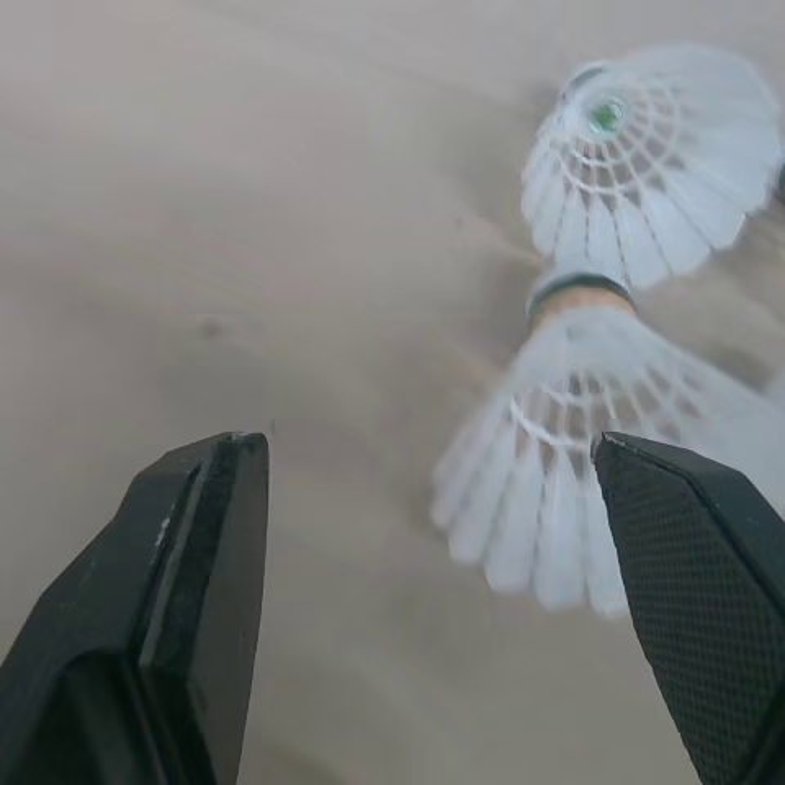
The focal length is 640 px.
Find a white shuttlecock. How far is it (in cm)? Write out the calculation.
Location: (654, 154)
Edges: (542, 127), (767, 197)
Span in pixels = sqrt((767 - 542)**2 + (197 - 127)**2) = 236 px
Actual span ~ 6.4 cm
Distance = focal length * actual span / span in pixels = 640 * 6.4 / 236 = 17.4 cm
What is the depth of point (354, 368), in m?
0.14
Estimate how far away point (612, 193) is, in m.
0.18
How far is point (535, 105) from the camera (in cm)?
20.0
